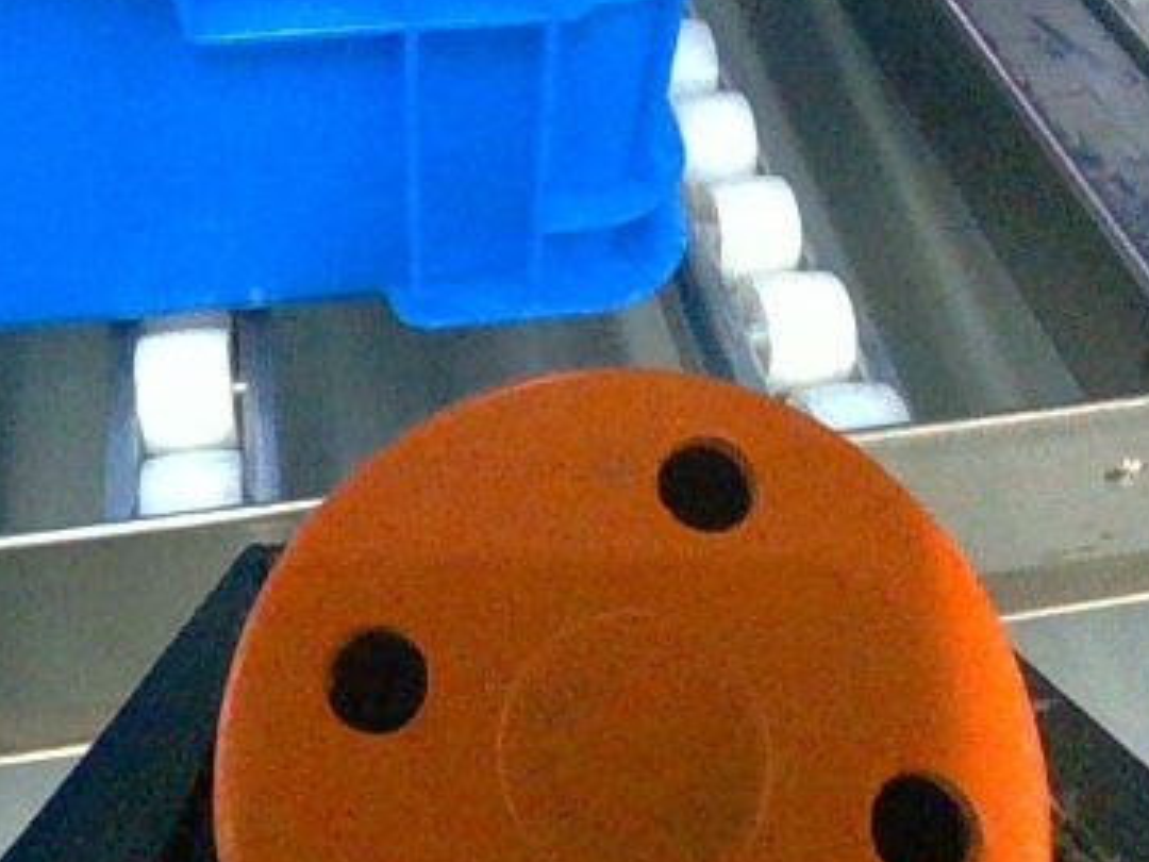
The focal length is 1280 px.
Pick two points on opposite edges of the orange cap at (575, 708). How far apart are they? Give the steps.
Real span ≈ 4.7 cm
Opposite edges: (221, 708), (1032, 708)
Apparent span = 1032 - 221 = 811 px
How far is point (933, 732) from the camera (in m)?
0.071
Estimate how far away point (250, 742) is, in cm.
7.0
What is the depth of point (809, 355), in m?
0.299
